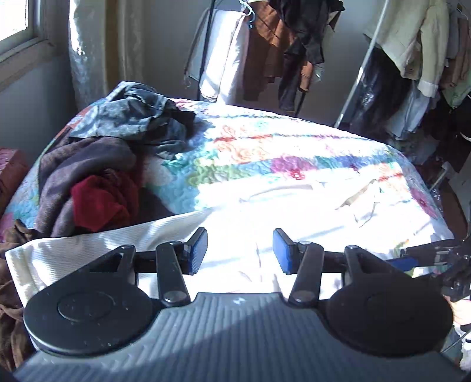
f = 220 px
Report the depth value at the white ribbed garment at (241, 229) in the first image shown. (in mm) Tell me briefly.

Roughly 434 mm.

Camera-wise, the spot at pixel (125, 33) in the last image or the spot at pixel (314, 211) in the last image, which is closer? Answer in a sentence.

That would be the spot at pixel (314, 211) in the last image.

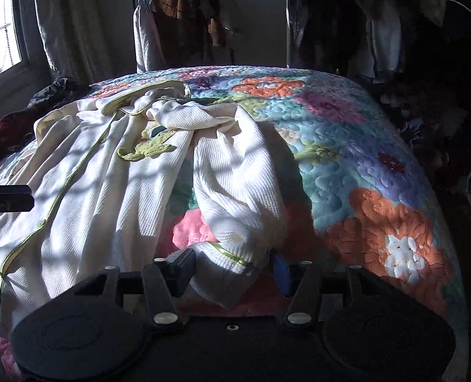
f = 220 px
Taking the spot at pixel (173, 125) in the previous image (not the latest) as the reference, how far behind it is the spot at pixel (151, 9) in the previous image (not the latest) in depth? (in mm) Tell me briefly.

244 mm behind.

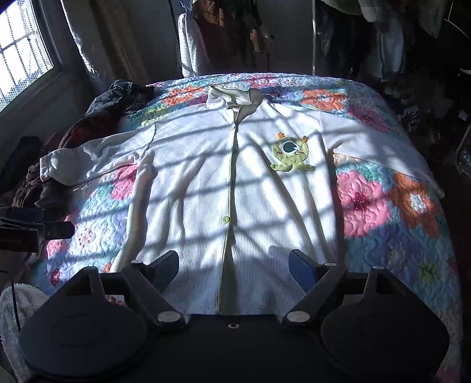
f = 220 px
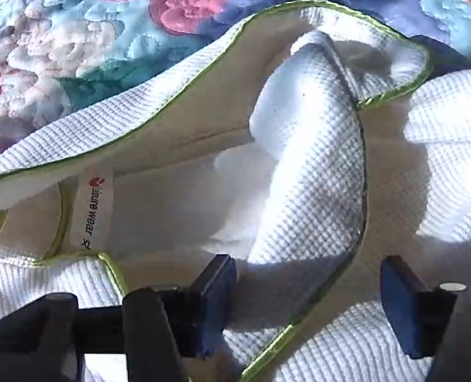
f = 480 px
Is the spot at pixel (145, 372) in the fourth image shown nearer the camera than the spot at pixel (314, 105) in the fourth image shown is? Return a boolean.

true

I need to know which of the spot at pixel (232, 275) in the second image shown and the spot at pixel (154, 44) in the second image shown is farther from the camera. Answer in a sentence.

The spot at pixel (154, 44) in the second image shown is more distant.

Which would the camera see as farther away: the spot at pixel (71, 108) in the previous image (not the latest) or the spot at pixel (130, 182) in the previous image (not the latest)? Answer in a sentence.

The spot at pixel (71, 108) in the previous image (not the latest) is farther.

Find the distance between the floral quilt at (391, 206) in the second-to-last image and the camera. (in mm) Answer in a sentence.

The depth is 404 mm.

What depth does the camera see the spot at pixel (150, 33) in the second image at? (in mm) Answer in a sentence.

I'd say 860 mm.

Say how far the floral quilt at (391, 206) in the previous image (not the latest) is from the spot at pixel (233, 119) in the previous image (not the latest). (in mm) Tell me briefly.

About 503 mm, straight-line.

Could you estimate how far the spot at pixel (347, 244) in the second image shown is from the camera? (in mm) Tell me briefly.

192 mm.

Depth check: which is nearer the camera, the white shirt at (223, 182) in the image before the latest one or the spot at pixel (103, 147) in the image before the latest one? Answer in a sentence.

I'd say the white shirt at (223, 182) in the image before the latest one.

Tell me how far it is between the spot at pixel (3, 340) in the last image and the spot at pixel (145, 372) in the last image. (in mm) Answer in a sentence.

They're about 31 mm apart.

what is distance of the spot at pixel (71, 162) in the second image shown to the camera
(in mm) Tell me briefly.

Roughly 329 mm.

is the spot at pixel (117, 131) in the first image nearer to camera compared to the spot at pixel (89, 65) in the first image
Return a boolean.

true

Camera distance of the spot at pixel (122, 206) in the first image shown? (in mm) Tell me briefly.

327 mm, roughly.

